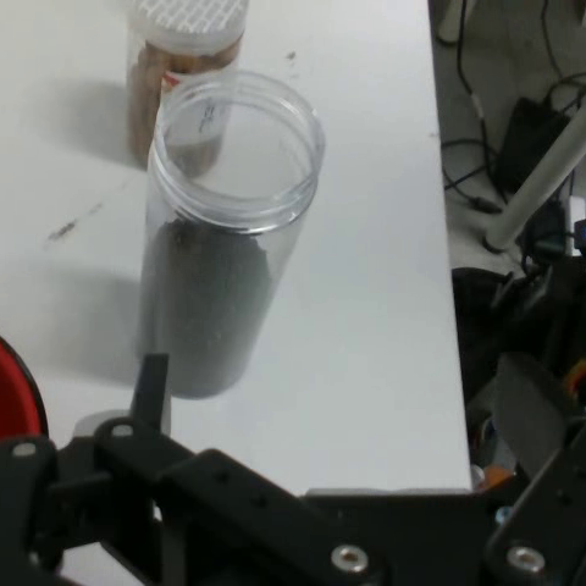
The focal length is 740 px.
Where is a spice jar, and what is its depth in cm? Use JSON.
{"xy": [224, 226], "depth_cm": 26.4}
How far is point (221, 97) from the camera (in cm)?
27.9
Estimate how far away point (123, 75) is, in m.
0.514
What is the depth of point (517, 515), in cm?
10.6
